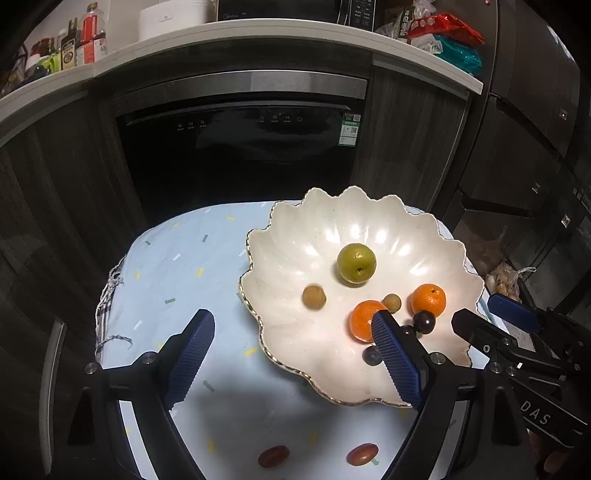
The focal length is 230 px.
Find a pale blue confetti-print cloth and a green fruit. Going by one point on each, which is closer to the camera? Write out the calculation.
Pale blue confetti-print cloth: at (243, 405), depth: about 17.7 cm
Green fruit: at (355, 260), depth: about 25.0 cm
Depths: 17.7 < 25.0
Closer: pale blue confetti-print cloth
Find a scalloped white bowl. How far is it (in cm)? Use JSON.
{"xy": [294, 254], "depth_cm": 28.4}
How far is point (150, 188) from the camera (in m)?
0.508
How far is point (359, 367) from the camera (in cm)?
20.2
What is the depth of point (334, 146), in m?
0.498
